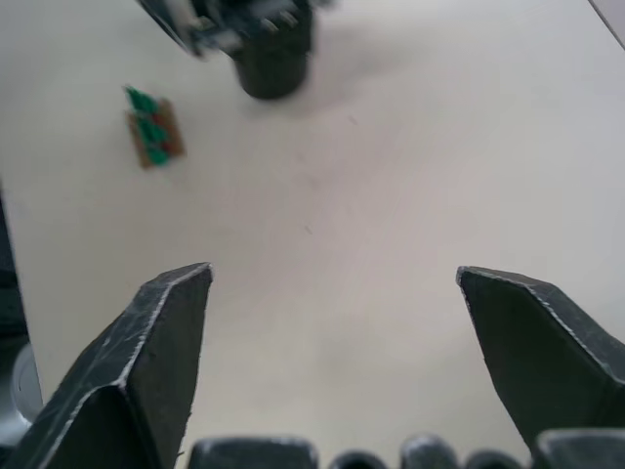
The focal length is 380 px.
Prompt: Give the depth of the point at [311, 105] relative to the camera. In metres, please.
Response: 0.234 m

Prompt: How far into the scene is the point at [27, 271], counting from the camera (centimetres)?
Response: 21.2 cm

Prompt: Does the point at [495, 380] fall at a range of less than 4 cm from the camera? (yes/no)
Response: no

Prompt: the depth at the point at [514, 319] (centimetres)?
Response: 7.8 cm

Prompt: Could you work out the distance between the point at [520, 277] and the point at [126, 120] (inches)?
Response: 9.3 in

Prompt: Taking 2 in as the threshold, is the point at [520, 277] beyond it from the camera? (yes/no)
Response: yes

